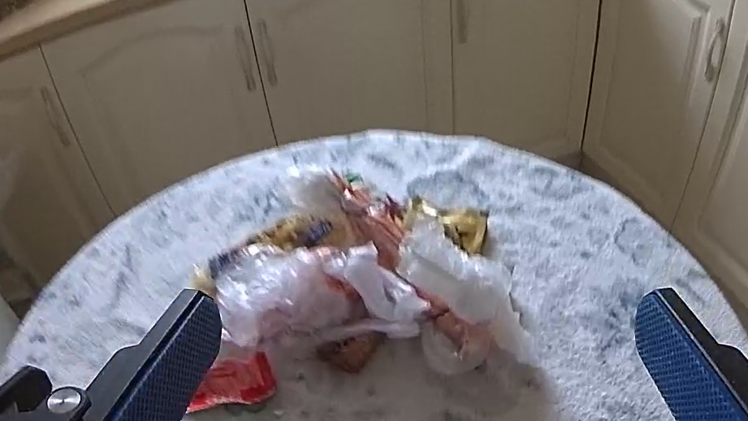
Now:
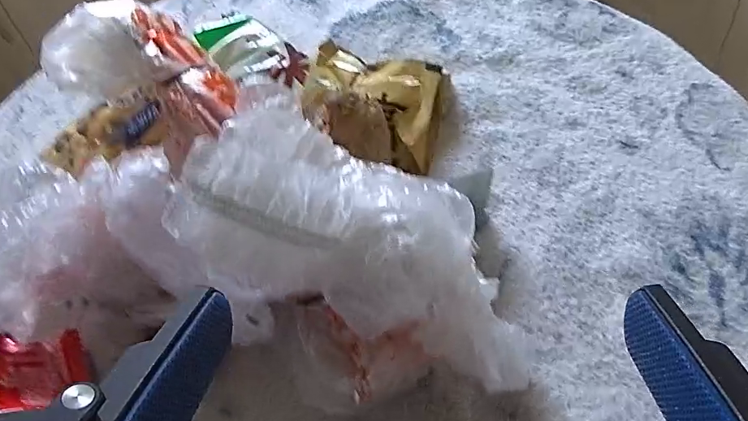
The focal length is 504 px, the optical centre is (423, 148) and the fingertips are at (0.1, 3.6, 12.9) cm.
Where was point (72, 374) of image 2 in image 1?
[265, 379]
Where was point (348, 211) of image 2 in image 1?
[466, 270]
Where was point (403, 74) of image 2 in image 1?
[467, 216]
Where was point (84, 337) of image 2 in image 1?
[269, 355]
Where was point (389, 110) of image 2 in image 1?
[459, 235]
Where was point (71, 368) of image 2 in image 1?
[263, 375]
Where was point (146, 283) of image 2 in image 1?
[342, 314]
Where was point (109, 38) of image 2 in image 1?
[319, 184]
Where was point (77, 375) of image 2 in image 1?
[267, 379]
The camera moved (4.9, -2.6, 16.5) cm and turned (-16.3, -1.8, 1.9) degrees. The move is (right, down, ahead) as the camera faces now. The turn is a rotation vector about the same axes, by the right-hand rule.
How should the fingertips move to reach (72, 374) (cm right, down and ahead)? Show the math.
In image 1: (265, 379)
Lens distortion: too large to triangulate
Depth ≈ 14.4 cm
Right of the camera ≈ -13.5 cm
Down from the camera ≈ 8.7 cm
From the fingertips = (right, down, depth) - fingertips = (-13.5, 8.7, 14.4) - (0.1, 3.6, 12.9) = (-13.6, 5.1, 1.5) cm
Is that point where the fingertips would close? no
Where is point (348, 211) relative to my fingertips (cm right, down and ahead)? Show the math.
In image 1: (466, 270)
Lens distortion: small
Without the rotation = (466, 270) rotated by (16.3, 1.8, -1.9) degrees = (482, 123)
Parallax in x = 482 - 348 = 134 px
Pixels from centre = 482 - 423 = 59 px
Depth = (focal length · move right - pixels from centre · move ahead) / parallax = (504 · 4.9 - 59 · 16.5) / 134 = (2469.6 - 973.5) / 134 = 1496.1 / 134 = 11.2 cm
Right of the camera = (x - centre x) · depth / focal length = (348 - 423) · 11.2 / 504 = -1.7 cm
Down from the camera = (y - centre y) · depth / focal length = (211 - 148) · 11.2 / 504 = 1.4 cm
From the fingertips = (right, down, depth) - fingertips = (-1.7, 1.4, 11.2) - (0.1, 3.6, 12.9) = (-1.8, -2.2, -1.7) cm
Is that point where the fingertips would close? no
